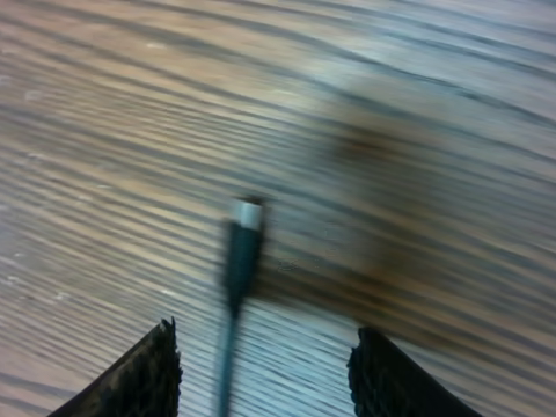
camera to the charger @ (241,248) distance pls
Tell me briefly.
The charger @ (241,248) lies at roughly 0.114 m from the camera.
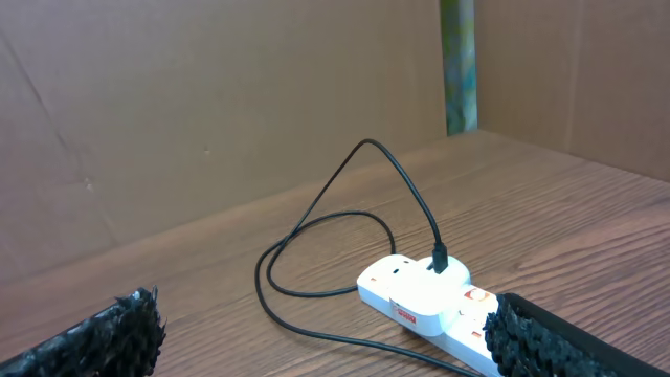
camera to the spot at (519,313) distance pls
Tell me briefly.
The spot at (519,313) lies at roughly 0.085 m from the camera.
